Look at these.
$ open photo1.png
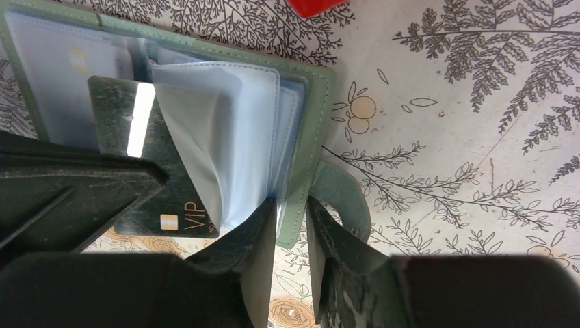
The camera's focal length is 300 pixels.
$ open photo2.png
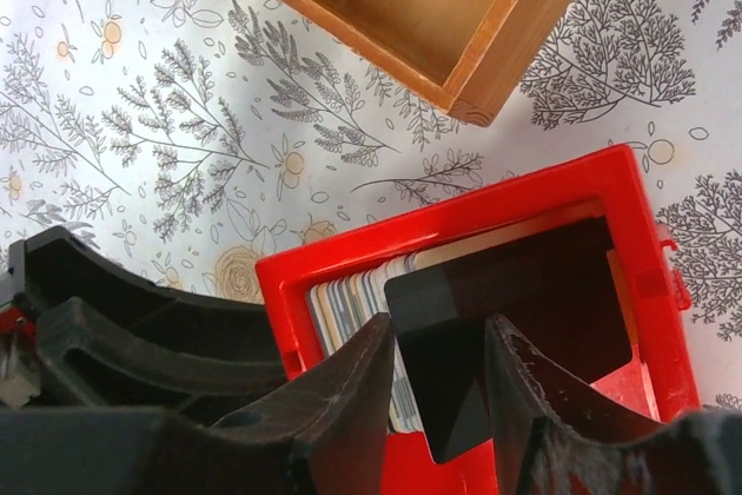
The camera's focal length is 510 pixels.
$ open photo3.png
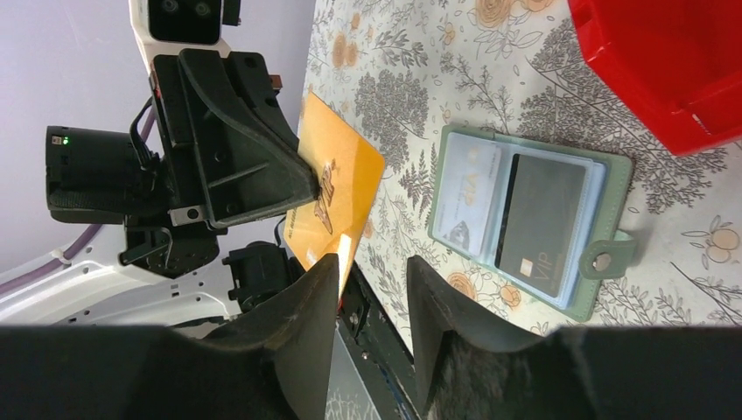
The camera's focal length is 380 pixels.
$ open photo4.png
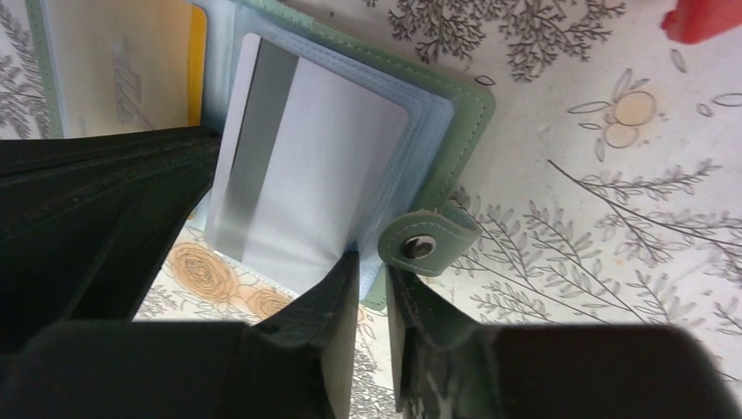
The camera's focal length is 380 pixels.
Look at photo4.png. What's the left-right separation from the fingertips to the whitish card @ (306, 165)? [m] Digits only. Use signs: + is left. 0.022
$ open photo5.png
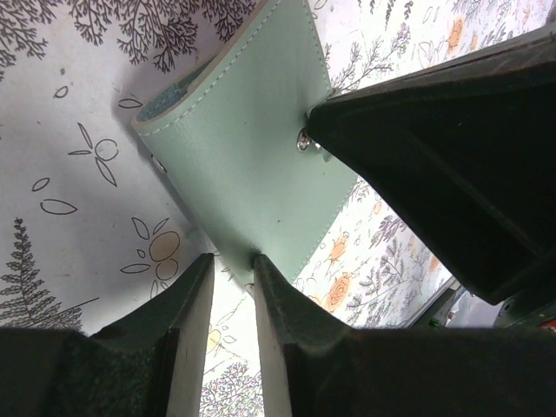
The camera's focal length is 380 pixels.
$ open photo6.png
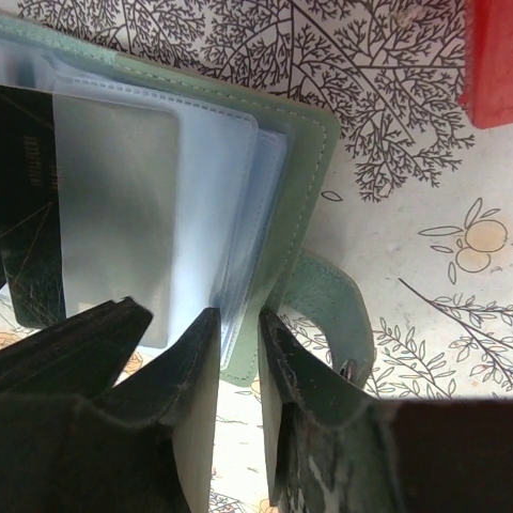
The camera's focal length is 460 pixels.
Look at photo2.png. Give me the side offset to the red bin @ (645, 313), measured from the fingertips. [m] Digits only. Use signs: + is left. -0.055
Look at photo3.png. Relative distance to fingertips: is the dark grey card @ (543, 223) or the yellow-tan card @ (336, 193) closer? yellow-tan card
